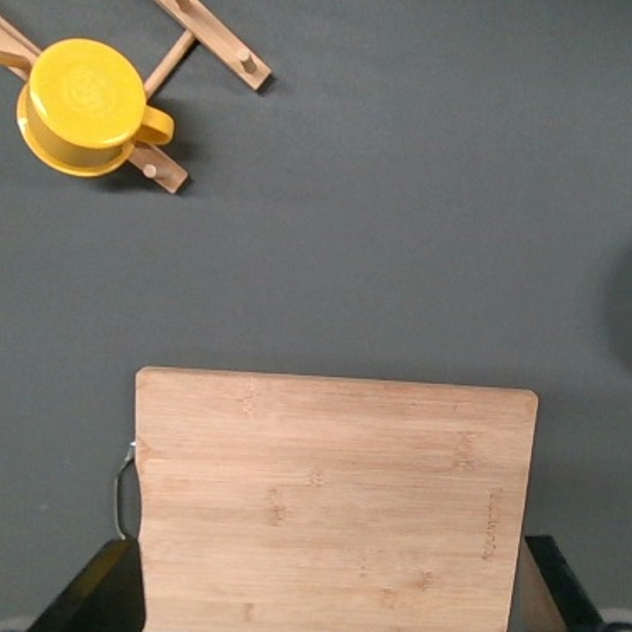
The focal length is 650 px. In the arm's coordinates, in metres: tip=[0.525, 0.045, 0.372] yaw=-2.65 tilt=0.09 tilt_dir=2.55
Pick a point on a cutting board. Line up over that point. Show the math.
Cutting board: at (334, 503)
Spot straight below the gripper: (344, 333)
Offset right in the picture: about -0.011 m
Offset up in the picture: about -0.144 m
Picture right, in the arm's axes = (cos(yaw), sin(yaw)) = (cos(-2.65), sin(-2.65)) = (-0.882, -0.472)
Picture up, in the arm's axes = (-sin(yaw), cos(yaw)) = (0.472, -0.882)
Move = offset right * picture right + offset up * picture up = -0.011 * (-0.882, -0.472) + (-0.144) * (0.472, -0.882) = (-0.058, 0.132) m
New position = tip + move = (0.525, 0.045) + (-0.058, 0.132) = (0.467, 0.177) m
Distance to move = sqrt((-0.058)^2 + 0.132^2) = 0.144 m
Lined up before the move (within 0.02 m)? 0.144 >= 0.02, so no
